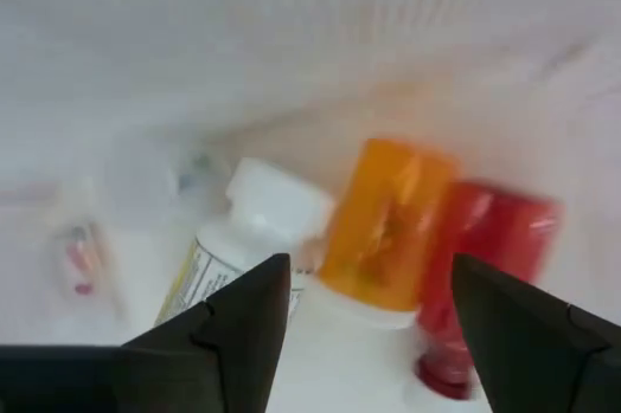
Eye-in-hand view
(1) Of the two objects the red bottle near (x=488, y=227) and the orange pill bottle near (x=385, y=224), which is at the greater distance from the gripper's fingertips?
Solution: red bottle
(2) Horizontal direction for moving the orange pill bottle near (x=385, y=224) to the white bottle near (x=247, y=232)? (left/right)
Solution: left
